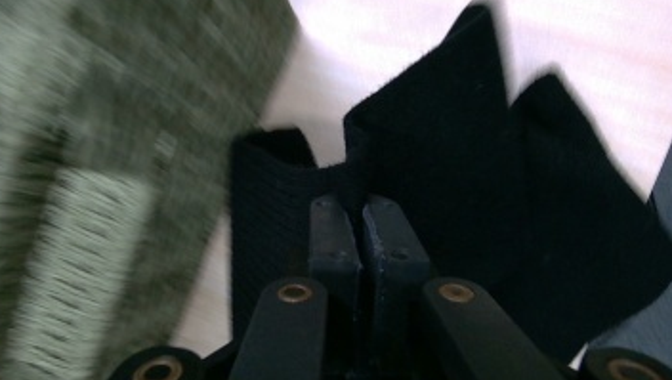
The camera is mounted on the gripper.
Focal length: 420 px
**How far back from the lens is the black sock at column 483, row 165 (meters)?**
about 0.167 m

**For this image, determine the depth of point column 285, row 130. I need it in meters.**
about 0.193 m

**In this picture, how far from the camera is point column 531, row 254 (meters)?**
about 0.174 m

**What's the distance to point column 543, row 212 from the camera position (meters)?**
about 0.174 m

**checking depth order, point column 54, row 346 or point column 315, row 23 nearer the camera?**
point column 54, row 346

